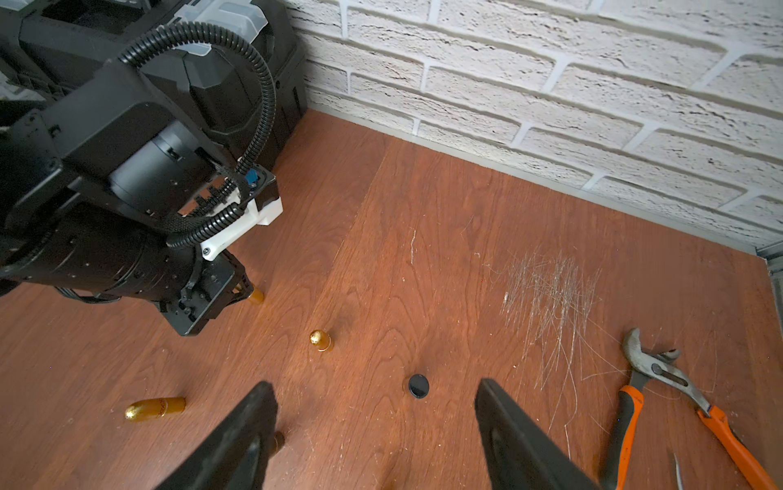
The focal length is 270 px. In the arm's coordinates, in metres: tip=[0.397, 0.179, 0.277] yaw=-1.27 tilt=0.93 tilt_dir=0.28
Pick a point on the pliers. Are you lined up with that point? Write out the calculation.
Pliers: pixel (651, 366)
Where the gripper would land if lowered vertically: (375, 393)
Offset right in the picture ≈ 0.334 m
Offset up in the picture ≈ 0.029 m
Picture right, in the arm's axes = (cos(yaw), sin(yaw)) = (cos(-1.27), sin(-1.27)) = (0.296, -0.955)
Picture up, in the arm's axes = (-sin(yaw), cos(yaw)) = (0.955, 0.296)
Move = offset right * picture right + offset up * picture up = 0.334 * (0.296, -0.955) + 0.029 * (0.955, 0.296) = (0.127, -0.310) m
Goal = tip + move = (0.397, 0.179) + (0.127, -0.310) = (0.524, -0.131) m
Distance to move = sqrt(0.127^2 + (-0.310)^2) = 0.335 m
Lined up (within 0.02 m)? 0.335 >= 0.02, so no
